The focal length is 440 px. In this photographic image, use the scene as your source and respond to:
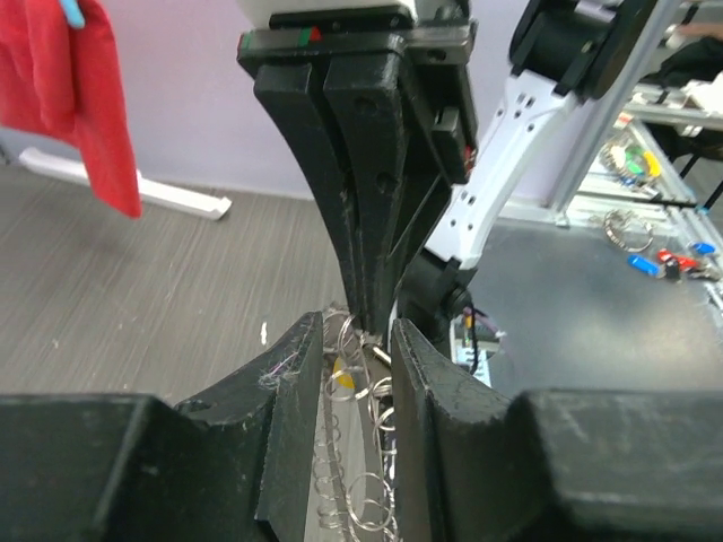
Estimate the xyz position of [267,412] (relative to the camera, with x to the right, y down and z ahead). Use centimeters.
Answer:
(-1.5, 2.2, 7.0)

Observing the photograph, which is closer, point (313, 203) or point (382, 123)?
point (382, 123)

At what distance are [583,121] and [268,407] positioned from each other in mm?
749

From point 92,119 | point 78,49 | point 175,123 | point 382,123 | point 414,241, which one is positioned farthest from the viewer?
point 175,123

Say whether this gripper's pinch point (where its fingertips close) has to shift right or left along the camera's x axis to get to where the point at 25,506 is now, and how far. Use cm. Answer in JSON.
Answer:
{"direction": "left", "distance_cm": 2.1}

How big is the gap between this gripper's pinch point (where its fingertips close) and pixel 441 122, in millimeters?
87

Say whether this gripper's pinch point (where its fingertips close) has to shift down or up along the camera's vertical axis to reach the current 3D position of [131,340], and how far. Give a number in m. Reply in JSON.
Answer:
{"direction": "down", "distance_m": 0.066}

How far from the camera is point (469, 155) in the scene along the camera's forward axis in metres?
0.201

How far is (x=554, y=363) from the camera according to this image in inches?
22.51

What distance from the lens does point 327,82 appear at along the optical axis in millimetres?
135

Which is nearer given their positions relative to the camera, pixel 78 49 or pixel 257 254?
pixel 78 49

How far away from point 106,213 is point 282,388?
72.2cm

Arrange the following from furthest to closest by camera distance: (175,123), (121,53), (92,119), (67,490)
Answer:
(175,123)
(121,53)
(92,119)
(67,490)

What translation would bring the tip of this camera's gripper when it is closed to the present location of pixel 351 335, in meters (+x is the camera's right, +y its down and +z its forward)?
(-0.002, 0.012, 0.058)

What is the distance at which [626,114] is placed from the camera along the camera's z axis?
1.044 metres

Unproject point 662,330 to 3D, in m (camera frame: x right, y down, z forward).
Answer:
(0.430, 0.082, 0.625)

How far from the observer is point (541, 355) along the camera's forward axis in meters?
0.578

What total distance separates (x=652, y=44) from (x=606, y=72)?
27.7 cm

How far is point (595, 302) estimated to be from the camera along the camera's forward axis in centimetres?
65.1

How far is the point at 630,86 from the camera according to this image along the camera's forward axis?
24.08 inches

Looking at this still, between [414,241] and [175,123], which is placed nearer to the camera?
[414,241]

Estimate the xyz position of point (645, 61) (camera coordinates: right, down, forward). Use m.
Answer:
(0.380, -0.283, 0.585)

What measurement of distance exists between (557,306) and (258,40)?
0.601 m

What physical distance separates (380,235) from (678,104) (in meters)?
1.287

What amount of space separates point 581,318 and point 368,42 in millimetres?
599

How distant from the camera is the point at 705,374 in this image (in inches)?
22.87

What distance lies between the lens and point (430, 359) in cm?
10.2
